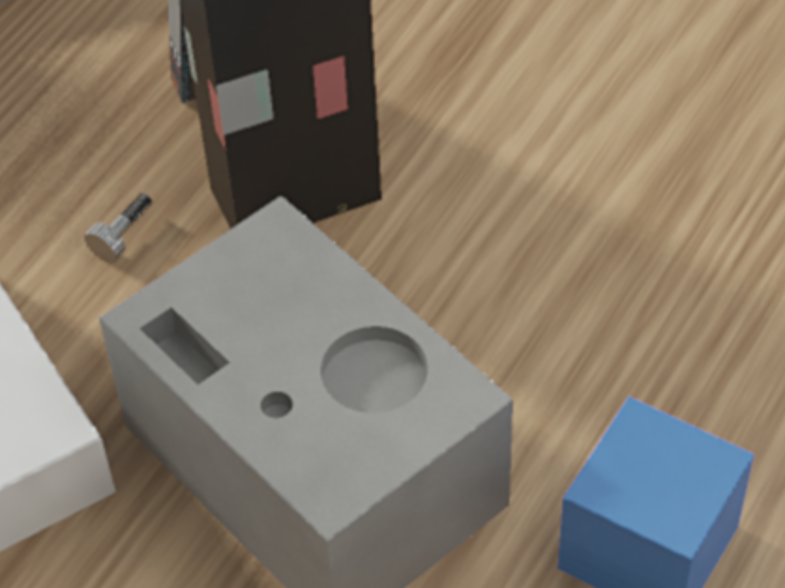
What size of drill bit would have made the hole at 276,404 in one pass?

~1.0 cm

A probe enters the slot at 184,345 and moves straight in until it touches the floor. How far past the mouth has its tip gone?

~1.3 cm

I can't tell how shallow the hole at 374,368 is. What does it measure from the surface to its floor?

~0.7 cm

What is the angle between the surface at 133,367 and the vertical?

~1 degree

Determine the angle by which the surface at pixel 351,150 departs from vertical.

~0 degrees

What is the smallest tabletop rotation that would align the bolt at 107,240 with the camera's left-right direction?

~57 degrees

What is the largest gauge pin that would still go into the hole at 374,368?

~3.3 cm

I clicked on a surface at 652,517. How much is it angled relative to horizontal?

~0 degrees

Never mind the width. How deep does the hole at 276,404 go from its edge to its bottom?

~0.7 cm

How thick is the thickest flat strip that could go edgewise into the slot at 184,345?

~1.3 cm

